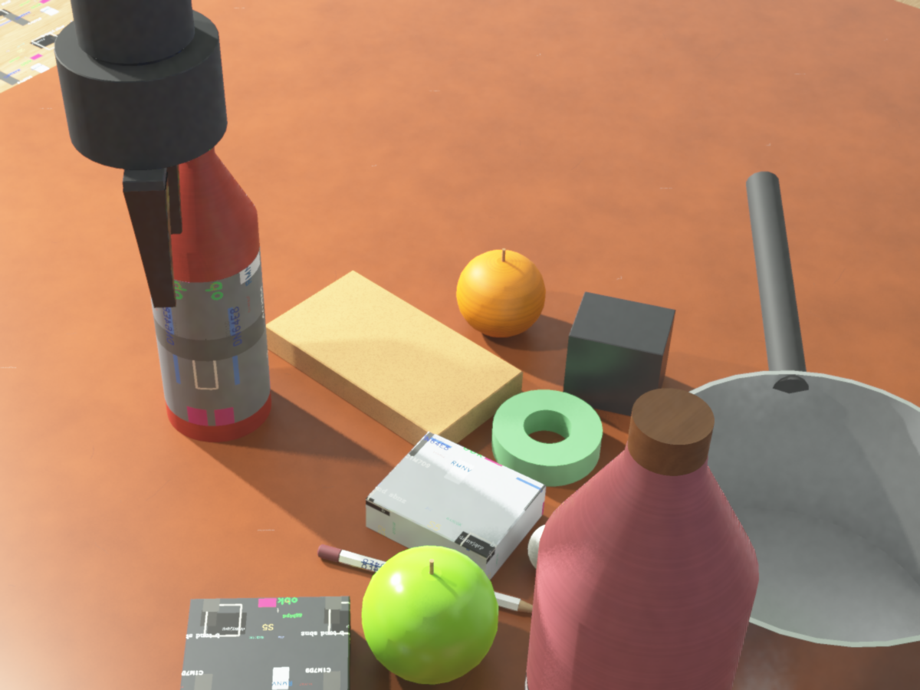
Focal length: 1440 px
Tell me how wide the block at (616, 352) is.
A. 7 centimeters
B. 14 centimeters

A.

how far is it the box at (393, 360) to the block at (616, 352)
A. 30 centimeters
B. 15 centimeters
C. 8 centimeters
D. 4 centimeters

B.

